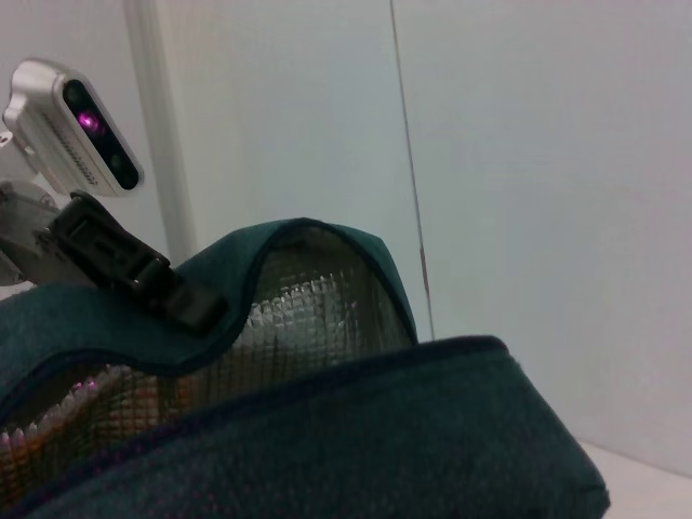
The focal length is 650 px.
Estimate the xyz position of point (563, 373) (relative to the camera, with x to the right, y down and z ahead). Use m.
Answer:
(0.167, 0.089, 0.522)

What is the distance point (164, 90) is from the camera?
131.5cm

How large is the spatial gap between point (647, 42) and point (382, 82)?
0.286 metres

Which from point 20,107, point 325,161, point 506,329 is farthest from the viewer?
point 325,161

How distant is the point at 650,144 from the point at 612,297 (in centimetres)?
11.1

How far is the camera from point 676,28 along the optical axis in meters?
0.382

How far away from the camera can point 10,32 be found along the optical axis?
4.124 feet

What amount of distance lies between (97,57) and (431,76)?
971 millimetres

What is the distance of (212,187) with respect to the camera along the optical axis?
3.839ft

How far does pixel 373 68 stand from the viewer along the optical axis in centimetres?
64.7

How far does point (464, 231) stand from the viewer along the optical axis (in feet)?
1.898

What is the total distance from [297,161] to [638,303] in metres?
0.499

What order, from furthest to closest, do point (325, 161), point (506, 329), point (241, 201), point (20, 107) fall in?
1. point (241, 201)
2. point (325, 161)
3. point (506, 329)
4. point (20, 107)

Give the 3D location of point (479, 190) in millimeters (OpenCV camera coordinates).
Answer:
(106, -59, 549)

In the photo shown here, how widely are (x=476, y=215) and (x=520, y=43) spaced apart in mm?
145

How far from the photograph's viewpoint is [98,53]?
131.3 centimetres

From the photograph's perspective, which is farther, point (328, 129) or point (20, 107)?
point (328, 129)

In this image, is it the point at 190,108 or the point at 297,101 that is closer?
the point at 297,101

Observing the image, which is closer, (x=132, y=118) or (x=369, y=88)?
(x=369, y=88)

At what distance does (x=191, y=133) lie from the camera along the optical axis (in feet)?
3.989

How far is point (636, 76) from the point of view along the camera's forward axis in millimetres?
409

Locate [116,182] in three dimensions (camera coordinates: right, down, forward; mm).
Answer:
(-151, -50, 419)

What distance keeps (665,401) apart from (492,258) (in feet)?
0.566
